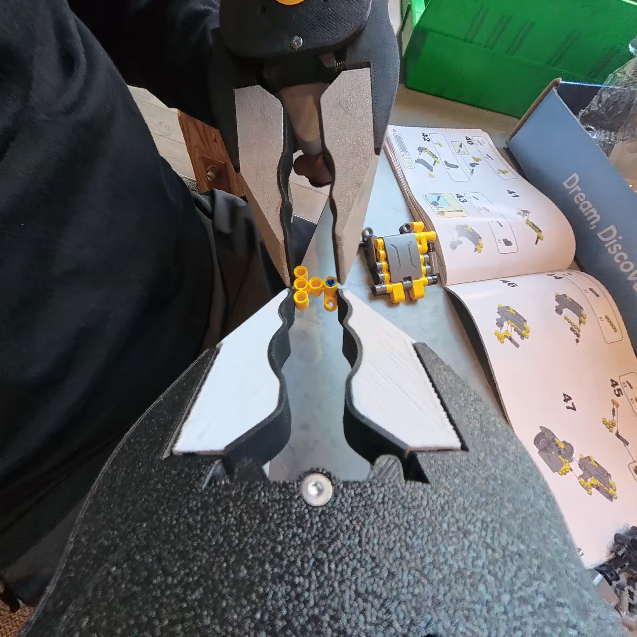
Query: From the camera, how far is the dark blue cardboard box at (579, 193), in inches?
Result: I'd estimate 9.2 in.
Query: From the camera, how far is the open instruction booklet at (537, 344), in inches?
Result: I'd estimate 7.5 in.
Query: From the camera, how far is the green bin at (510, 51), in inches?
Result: I'd estimate 10.6 in.
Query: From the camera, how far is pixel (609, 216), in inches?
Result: I'd estimate 8.5 in.
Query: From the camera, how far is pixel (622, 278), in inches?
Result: I'd estimate 8.4 in.
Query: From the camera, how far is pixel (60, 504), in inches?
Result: I'd estimate 7.1 in.
